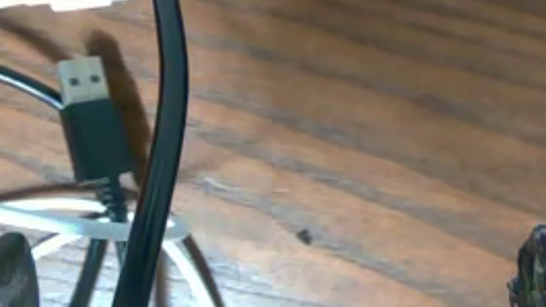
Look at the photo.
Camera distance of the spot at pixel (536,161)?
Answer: 7.4 inches
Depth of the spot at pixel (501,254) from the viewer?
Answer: 7.5 inches
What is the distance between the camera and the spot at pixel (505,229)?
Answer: 7.4 inches
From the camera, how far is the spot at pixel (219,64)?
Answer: 7.5 inches
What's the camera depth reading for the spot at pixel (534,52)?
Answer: 7.3 inches
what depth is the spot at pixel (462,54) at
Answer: 7.3 inches
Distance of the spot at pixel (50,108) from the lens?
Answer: 7.6 inches
